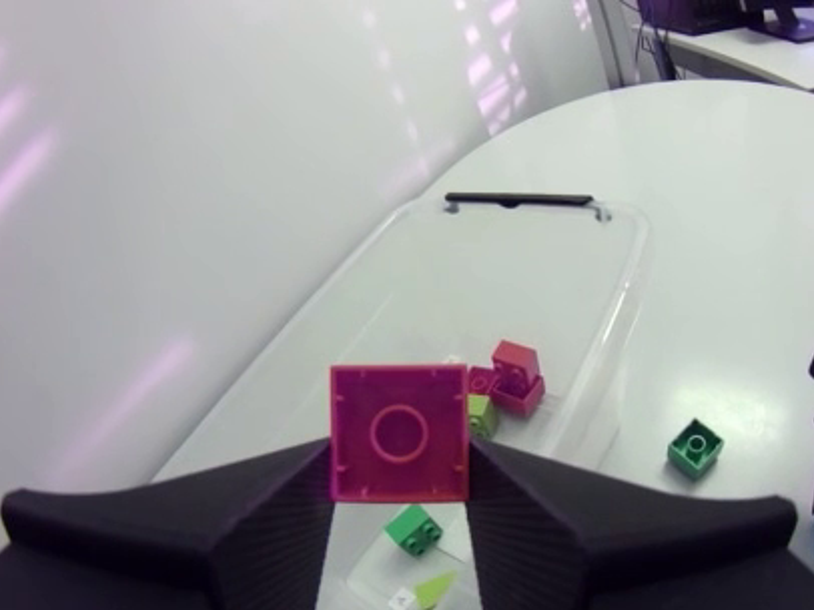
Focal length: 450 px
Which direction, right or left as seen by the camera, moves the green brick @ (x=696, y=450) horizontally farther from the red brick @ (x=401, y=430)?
right

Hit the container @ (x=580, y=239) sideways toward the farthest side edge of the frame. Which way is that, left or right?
left

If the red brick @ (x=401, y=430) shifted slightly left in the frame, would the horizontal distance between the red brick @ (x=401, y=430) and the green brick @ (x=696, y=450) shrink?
no

